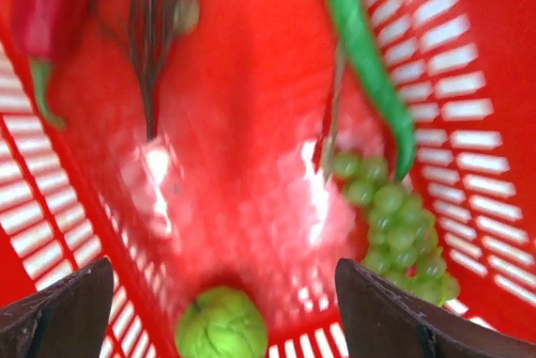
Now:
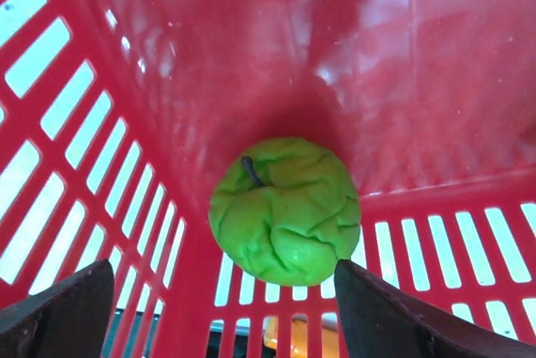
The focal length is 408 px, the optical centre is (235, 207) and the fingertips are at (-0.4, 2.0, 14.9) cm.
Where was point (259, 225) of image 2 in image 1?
[201, 329]
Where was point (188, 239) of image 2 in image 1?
out of view
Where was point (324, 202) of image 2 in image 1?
[233, 310]
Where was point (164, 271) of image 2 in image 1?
out of view
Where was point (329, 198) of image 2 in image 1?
[235, 308]
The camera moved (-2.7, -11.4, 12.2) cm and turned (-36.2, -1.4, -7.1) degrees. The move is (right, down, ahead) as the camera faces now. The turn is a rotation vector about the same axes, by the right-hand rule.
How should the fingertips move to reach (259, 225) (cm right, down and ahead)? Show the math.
In image 1: (201, 329)
Lens distortion: small
Corrected for the turn = (201, 329) rotated by (36.2, 1.4, 7.1) degrees = (212, 58)
Shift in y = 58 - 225 = -167 px
Pixels from centre = 58 - 207 = -149 px
Depth = (focal length · move down - pixels from centre · move ahead) / shift = (408 · (-11.4) - (-149) · 12.2) / (-167) = (-4651.2 - (-1817.8)) / (-167) = -2833.4 / (-167) = 17.0 cm
Right of the camera = (x - centre x) · depth / focal length = (259 - 235) · 17.0 / 408 = 1.0 cm
Down from the camera = (y - centre y) · depth / focal length = (225 - 207) · 17.0 / 408 = 0.8 cm
From the fingertips = (right, down, depth) - fingertips = (1.0, 0.8, 17.0) - (-0.4, 2.0, 14.9) = (1.4, -1.2, 2.1) cm
Would closing now pinch that exact spot? no
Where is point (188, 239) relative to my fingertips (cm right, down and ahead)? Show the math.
In image 1: out of view, so can't triangulate
Depth ≈ 23.5 cm
Right of the camera = (x - centre x) · depth / focal length = (188 - 235) · 23.5 / 408 = -2.7 cm
Down from the camera = (y - centre y) · depth / focal length = (239 - 207) · 23.5 / 408 = 1.8 cm
From the fingertips = (right, down, depth) - fingertips = (-2.7, 1.8, 23.5) - (-0.4, 2.0, 14.9) = (-2.3, -0.2, 8.6) cm
Would closing now pinch that exact spot? no
